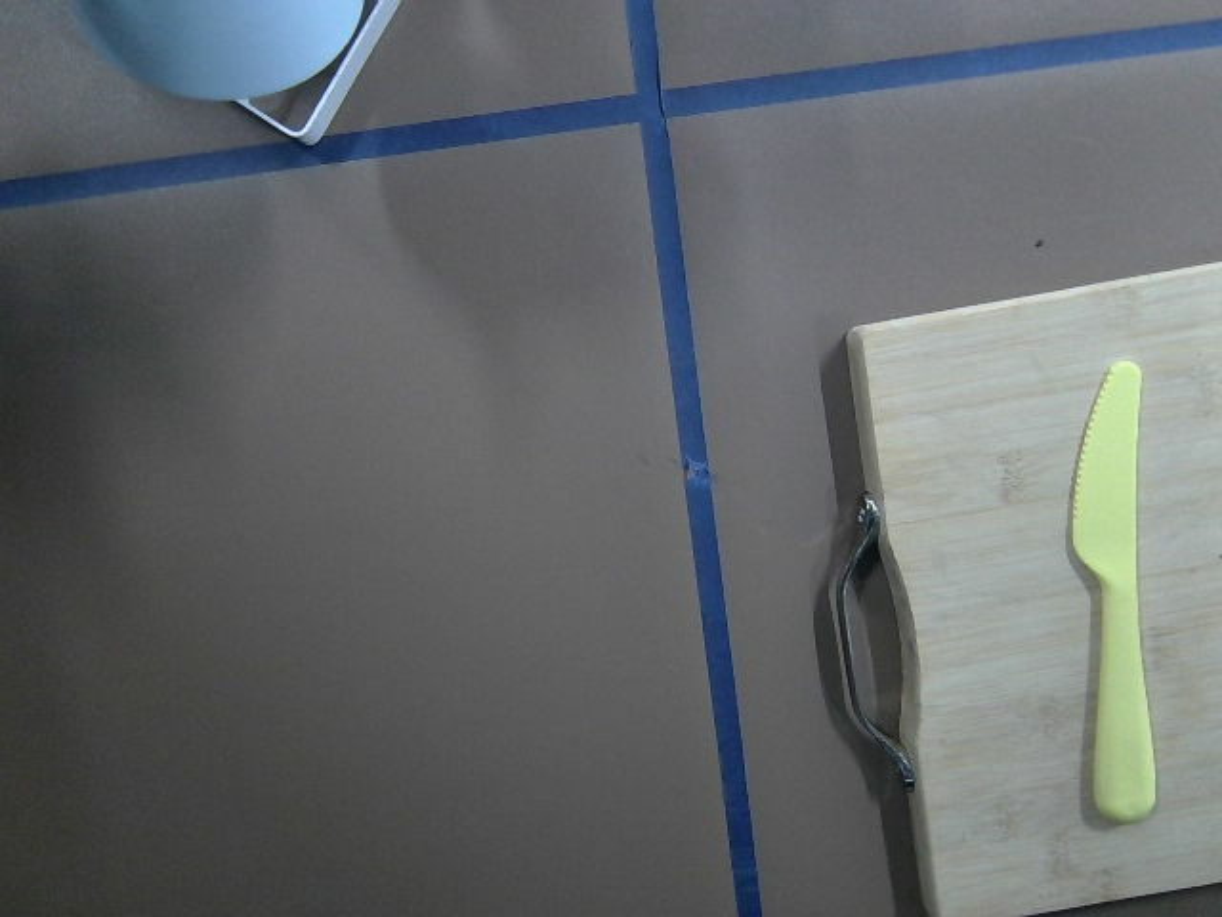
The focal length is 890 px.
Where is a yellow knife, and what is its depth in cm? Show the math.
Pixel: (1104, 486)
Opposite edges: (1103, 379), (1119, 820)
Span in the image = √((1119 - 1103)² + (820 - 379)²) = 441 px
Actual span ≈ 16.4 cm
Depth = focal length × actual span / span in the image = 890 × 16.4 / 441 = 33.1 cm
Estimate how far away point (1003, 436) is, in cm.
31.6
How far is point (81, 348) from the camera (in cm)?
31.9
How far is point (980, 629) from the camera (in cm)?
32.4
